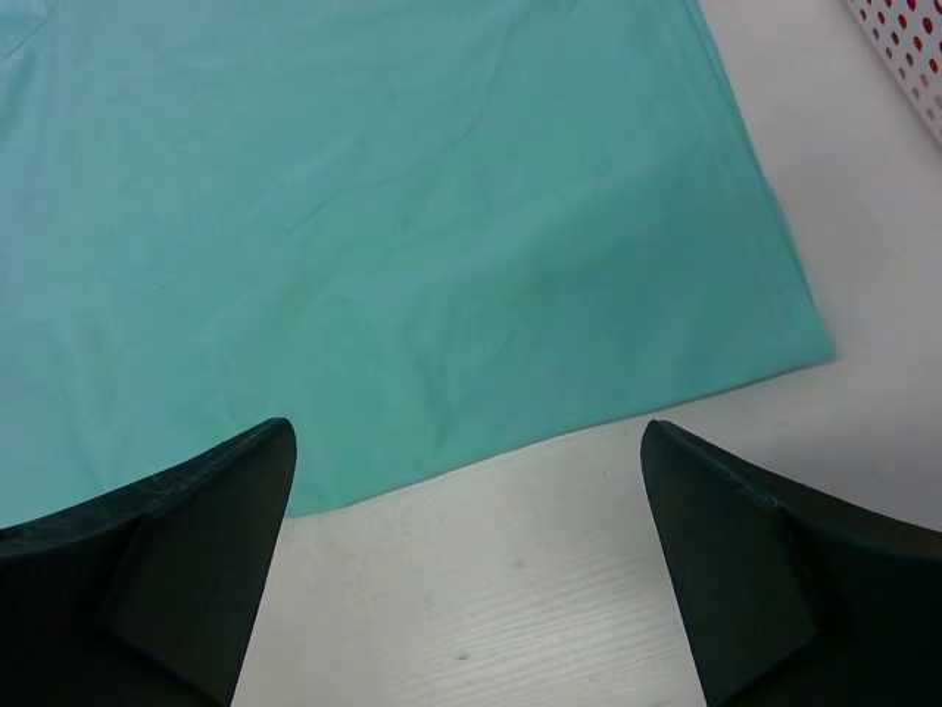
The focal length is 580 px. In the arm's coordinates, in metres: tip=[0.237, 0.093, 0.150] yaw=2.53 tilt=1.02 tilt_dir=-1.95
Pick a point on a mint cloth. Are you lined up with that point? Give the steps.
Mint cloth: at (446, 234)
Where the gripper would land if it went straight down: (564, 420)
Offset right in the image ≈ -0.065 m
Offset up in the image ≈ 0.103 m
Image right, in the arm's axes = (cos(yaw), sin(yaw)) = (cos(2.53), sin(2.53)) = (-0.819, 0.574)
Image up, in the arm's axes = (-sin(yaw), cos(yaw)) = (-0.574, -0.819)
Move = offset right × image right + offset up × image up = -0.065 × (-0.819, 0.574) + 0.103 × (-0.574, -0.819) = (-0.006, -0.122) m
New position = tip + move = (0.237, 0.093) + (-0.006, -0.122) = (0.231, -0.029) m
Distance to move = √((-0.006)² + (-0.122)²) = 0.122 m
Lined up (within 0.02 m)? 0.122 ≥ 0.02, so no
